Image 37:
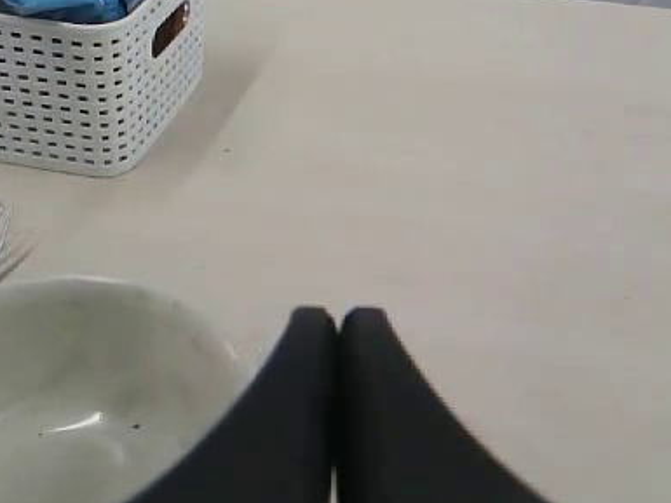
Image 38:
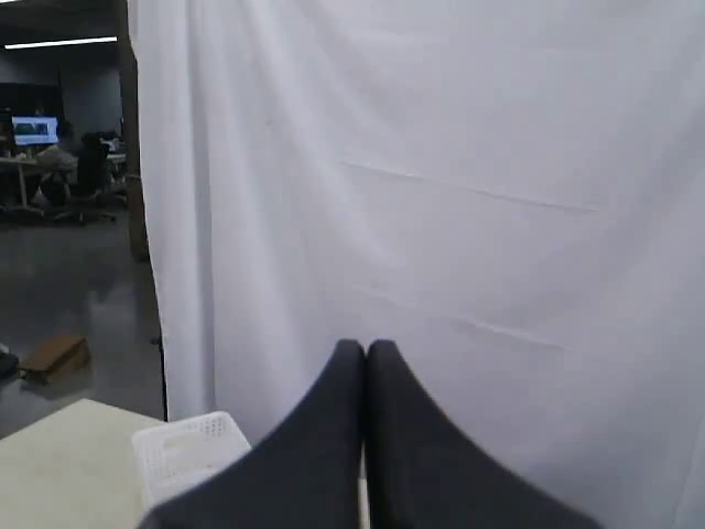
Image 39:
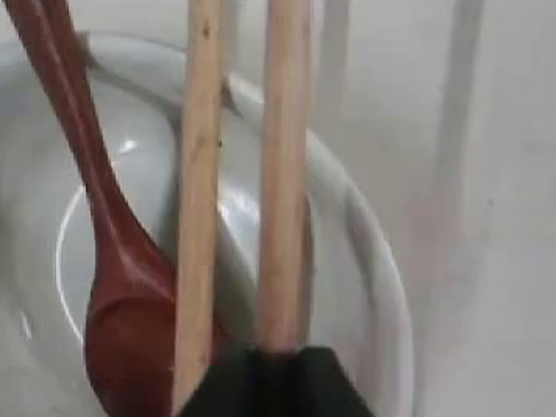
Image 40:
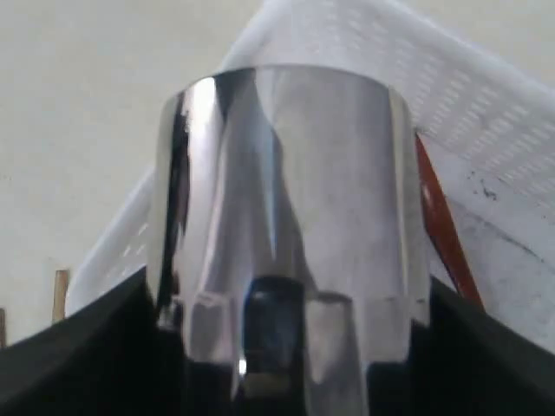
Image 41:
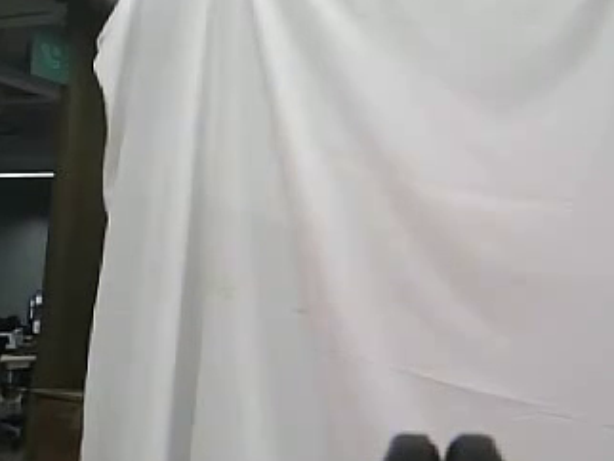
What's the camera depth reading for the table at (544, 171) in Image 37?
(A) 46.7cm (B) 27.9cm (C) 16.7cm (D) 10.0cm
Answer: (A) 46.7cm
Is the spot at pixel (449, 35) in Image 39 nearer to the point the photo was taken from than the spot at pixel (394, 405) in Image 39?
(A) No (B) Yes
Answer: (A) No
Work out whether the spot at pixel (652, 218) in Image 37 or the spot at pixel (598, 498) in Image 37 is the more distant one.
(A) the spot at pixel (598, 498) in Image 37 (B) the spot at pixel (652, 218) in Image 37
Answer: (B) the spot at pixel (652, 218) in Image 37
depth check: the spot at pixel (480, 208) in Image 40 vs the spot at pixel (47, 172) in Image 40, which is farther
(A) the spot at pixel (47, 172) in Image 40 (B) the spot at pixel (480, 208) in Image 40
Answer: (A) the spot at pixel (47, 172) in Image 40
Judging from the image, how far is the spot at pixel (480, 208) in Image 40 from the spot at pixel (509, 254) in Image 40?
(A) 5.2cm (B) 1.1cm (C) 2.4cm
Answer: (C) 2.4cm
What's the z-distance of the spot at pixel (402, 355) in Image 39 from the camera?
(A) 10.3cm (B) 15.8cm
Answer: (B) 15.8cm
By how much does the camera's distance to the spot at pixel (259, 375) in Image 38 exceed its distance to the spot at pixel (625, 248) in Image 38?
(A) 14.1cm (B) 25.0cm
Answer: (B) 25.0cm
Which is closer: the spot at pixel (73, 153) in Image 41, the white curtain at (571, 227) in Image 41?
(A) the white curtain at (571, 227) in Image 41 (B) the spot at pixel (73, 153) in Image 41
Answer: (A) the white curtain at (571, 227) in Image 41
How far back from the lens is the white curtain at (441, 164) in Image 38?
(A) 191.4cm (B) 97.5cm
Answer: (B) 97.5cm
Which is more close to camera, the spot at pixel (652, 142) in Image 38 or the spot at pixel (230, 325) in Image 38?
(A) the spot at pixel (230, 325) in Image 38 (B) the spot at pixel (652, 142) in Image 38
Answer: (B) the spot at pixel (652, 142) in Image 38
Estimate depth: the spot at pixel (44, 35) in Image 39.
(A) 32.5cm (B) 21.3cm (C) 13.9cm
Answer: (C) 13.9cm
